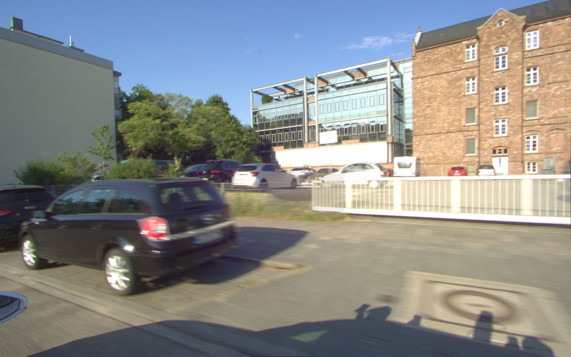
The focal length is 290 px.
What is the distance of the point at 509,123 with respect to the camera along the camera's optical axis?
3478 cm

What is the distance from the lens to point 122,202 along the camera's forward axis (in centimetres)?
397

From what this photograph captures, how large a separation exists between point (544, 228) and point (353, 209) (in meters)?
4.32

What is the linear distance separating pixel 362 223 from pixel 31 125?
37.4m

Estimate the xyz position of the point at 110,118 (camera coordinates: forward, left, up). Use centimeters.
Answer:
(3739, 2252, 805)

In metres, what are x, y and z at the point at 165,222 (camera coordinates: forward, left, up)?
(3.60, 1.48, -0.45)

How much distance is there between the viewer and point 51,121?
31560 millimetres

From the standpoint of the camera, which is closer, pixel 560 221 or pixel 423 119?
pixel 560 221

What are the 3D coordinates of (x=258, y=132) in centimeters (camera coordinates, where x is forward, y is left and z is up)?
(5585, 526, 943)

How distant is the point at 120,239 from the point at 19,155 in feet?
119

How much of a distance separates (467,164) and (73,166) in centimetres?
4203

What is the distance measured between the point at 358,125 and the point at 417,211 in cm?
3824

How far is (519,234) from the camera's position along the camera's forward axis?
240 inches

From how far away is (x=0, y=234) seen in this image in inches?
244

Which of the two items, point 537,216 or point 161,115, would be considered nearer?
point 537,216

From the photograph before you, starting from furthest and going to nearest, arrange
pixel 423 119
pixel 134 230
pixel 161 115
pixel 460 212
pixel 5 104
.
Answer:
pixel 423 119
pixel 5 104
pixel 161 115
pixel 460 212
pixel 134 230

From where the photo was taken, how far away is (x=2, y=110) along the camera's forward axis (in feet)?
94.2

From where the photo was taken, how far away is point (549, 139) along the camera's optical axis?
33422 millimetres

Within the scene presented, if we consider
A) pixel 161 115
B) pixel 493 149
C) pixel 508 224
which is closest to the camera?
pixel 508 224

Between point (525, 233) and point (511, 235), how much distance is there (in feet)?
1.27

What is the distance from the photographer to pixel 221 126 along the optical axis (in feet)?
161

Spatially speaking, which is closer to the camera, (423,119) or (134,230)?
(134,230)

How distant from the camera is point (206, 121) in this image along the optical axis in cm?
1299
